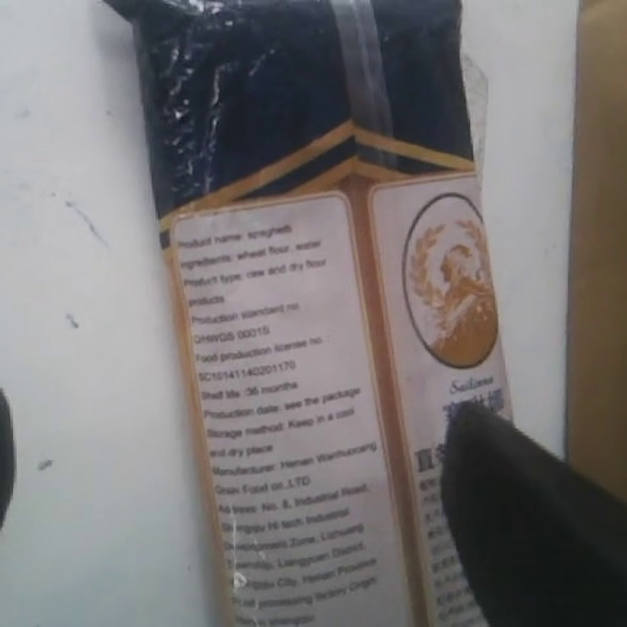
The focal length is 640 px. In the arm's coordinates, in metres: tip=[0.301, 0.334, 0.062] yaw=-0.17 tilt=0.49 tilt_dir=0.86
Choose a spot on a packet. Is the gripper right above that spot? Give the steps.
Packet: at (323, 241)
Spot straight below the gripper: (191, 424)
Error right in the picture ≈ 0.027 m
Error up in the picture ≈ 0.044 m
Picture right, in the arm's axes = (cos(yaw), sin(yaw)) = (cos(-0.17), sin(-0.17)) = (0.986, -0.169)
Picture up, in the arm's axes = (-sin(yaw), cos(yaw)) = (0.169, 0.986)
Move = error right * picture right + error up * picture up = 0.027 * (0.986, -0.169) + 0.044 * (0.169, 0.986) = (0.034, 0.039) m
Goal = tip + move = (0.301, 0.334) + (0.034, 0.039) = (0.335, 0.373) m
Length of the move = sqrt(0.034^2 + 0.039^2) = 0.052 m
Lined up (within 0.02 m)? 0.052 >= 0.02, so no
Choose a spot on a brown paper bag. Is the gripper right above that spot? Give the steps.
Brown paper bag: at (613, 307)
Spot straight below the gripper: (191, 424)
Error right in the picture ≈ 0.128 m
Error up in the picture ≈ 0.032 m
Picture right, in the arm's axes = (cos(yaw), sin(yaw)) = (cos(-0.17), sin(-0.17)) = (0.986, -0.169)
Picture up, in the arm's axes = (-sin(yaw), cos(yaw)) = (0.169, 0.986)
Move = error right * picture right + error up * picture up = 0.128 * (0.986, -0.169) + 0.032 * (0.169, 0.986) = (0.132, 0.010) m
Goal = tip + move = (0.301, 0.334) + (0.132, 0.010) = (0.433, 0.344) m
Length of the move = sqrt(0.132^2 + 0.010^2) = 0.132 m
Lined up (within 0.02 m)? 0.132 >= 0.02, so no
